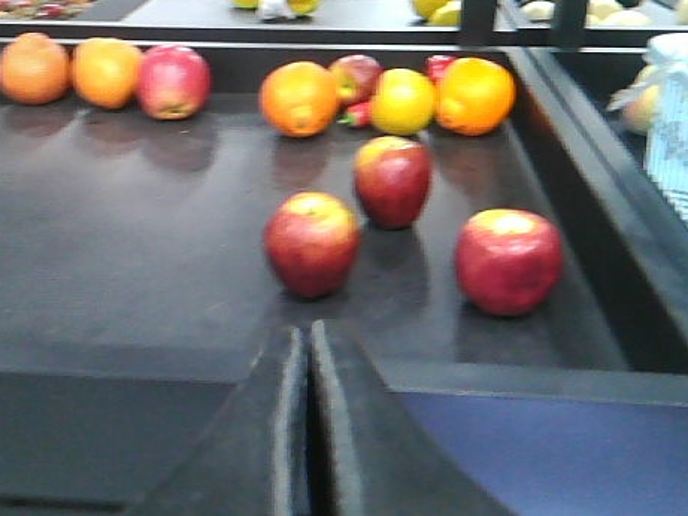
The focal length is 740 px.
[request] Let me know the depth of the red apple at 391,164.
A: 0.287 meters
B: 1.010 meters
C: 0.664 meters
D: 0.437 meters
[reply] C: 0.664 meters
[request] What does the red apple at 391,164 measure across?
A: 0.039 meters
B: 0.070 meters
C: 0.012 meters
D: 0.022 meters
[reply] B: 0.070 meters
